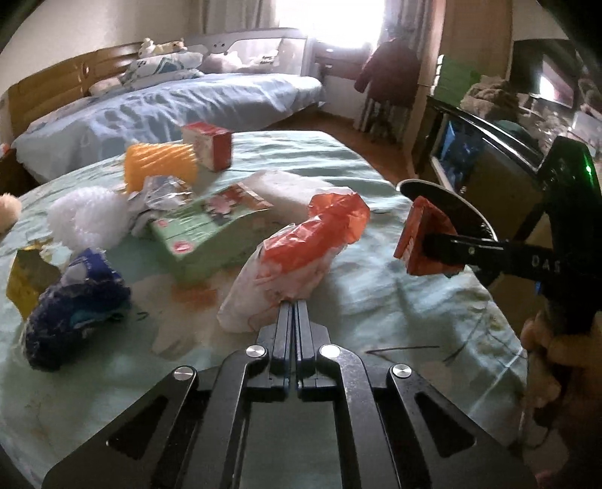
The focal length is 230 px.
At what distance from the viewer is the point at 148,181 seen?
0.160m

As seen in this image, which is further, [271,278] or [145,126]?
[145,126]

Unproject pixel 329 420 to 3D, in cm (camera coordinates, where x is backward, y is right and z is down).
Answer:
(-9.8, 2.1, 9.3)

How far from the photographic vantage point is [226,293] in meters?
0.153

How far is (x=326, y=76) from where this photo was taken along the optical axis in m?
2.077

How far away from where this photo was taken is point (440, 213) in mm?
147

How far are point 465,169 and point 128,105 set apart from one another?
1.107 m

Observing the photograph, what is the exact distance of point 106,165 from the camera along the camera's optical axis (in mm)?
277

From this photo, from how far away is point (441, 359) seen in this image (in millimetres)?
125

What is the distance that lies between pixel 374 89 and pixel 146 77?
1.896 m

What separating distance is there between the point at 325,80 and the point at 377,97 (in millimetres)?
755

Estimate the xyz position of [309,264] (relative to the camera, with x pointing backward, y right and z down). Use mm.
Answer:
(-131, 11, 10)

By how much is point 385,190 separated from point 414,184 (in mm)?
137

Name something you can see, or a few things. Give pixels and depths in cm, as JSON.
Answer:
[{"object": "red-and-white plastic bag", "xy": [297, 256], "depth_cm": 12.8}]

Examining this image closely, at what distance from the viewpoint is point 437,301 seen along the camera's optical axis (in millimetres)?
161

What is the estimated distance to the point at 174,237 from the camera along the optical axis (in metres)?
0.140

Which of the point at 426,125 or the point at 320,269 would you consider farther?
the point at 426,125

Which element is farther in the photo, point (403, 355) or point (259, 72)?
point (259, 72)
